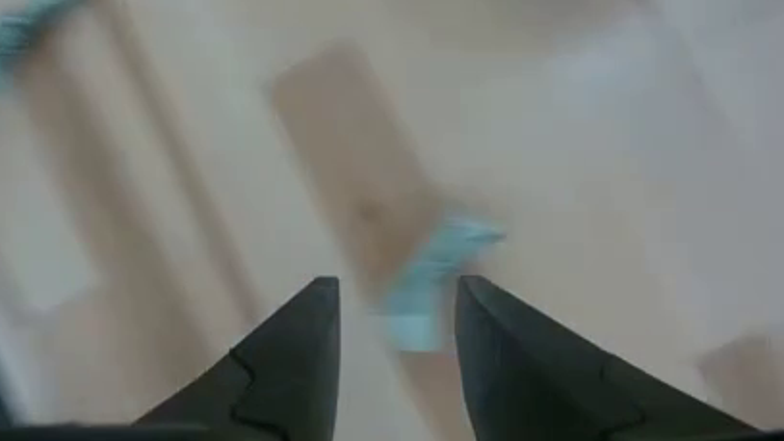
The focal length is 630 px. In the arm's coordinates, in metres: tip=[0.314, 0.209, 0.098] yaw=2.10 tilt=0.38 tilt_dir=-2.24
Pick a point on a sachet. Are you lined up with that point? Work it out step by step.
Sachet: pixel (432, 270)
Spot straight below the gripper: (415, 243)
Gap right in the picture ≈ 0.006 m
Gap up in the picture ≈ -0.008 m
Picture right, in the arm's axes = (cos(yaw), sin(yaw)) = (cos(2.10), sin(2.10)) = (-0.505, 0.863)
Picture up, in the arm's axes = (-sin(yaw), cos(yaw)) = (-0.863, -0.505)
Move = gap right * picture right + gap up * picture up = 0.006 * (-0.505, 0.863) + (-0.008) * (-0.863, -0.505) = (0.004, 0.009) m
Goal = tip + move = (0.314, 0.209) + (0.004, 0.009) = (0.318, 0.218) m
Distance to move = sqrt(0.004^2 + 0.009^2) = 0.010 m
Lined up (within 0.02 m)? 0.010 < 0.02, so yes
